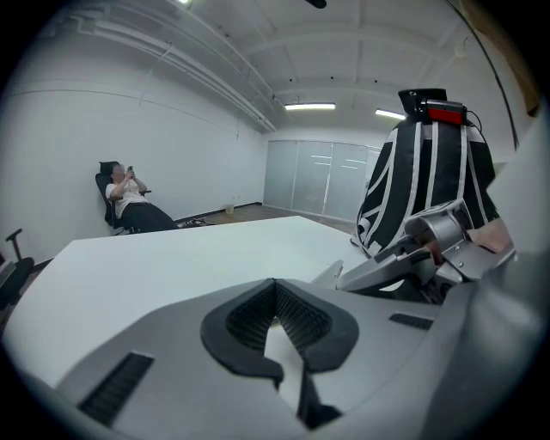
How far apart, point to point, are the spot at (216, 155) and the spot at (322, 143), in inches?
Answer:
121.9 in.
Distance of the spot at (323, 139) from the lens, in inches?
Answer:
138.6 in.
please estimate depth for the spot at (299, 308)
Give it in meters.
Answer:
0.076 m.
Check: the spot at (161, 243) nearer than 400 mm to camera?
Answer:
Yes.
